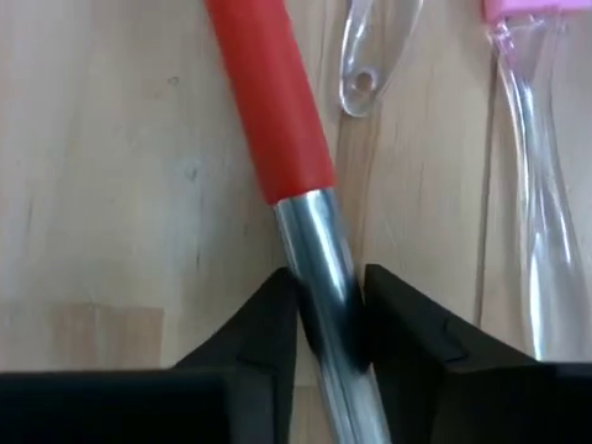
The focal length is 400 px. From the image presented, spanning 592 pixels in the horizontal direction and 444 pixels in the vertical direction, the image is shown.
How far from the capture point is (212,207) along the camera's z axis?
101 millimetres

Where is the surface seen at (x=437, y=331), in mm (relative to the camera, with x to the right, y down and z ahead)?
(25, 19, 70)

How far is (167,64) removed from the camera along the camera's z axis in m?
0.099

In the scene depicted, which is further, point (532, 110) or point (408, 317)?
point (532, 110)

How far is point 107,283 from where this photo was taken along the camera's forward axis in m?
0.100

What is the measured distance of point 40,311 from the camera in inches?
3.87

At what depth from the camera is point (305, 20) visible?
0.101 meters

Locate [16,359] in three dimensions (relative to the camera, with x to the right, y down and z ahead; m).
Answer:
(-0.069, 0.034, 0.098)

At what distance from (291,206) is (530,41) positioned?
81 millimetres

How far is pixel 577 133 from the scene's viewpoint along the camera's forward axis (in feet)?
0.358

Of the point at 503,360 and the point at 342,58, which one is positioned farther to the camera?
the point at 342,58

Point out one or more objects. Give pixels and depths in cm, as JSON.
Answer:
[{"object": "red handle", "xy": [269, 112], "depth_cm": 9.0}]

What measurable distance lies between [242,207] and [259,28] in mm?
42

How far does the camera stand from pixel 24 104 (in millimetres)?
96

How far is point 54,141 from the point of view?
97 mm

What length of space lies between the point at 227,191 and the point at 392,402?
61 millimetres

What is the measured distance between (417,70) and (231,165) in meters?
0.055
